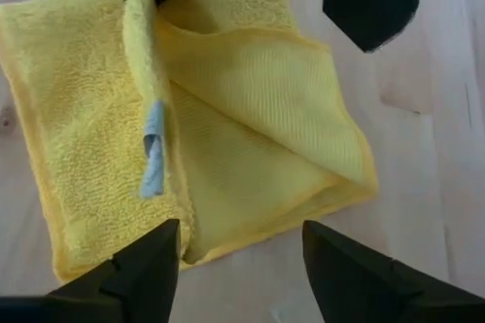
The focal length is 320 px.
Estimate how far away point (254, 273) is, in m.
0.165
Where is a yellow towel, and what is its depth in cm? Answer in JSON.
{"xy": [270, 160], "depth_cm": 16.6}
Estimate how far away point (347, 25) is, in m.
0.112
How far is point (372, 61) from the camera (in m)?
0.219
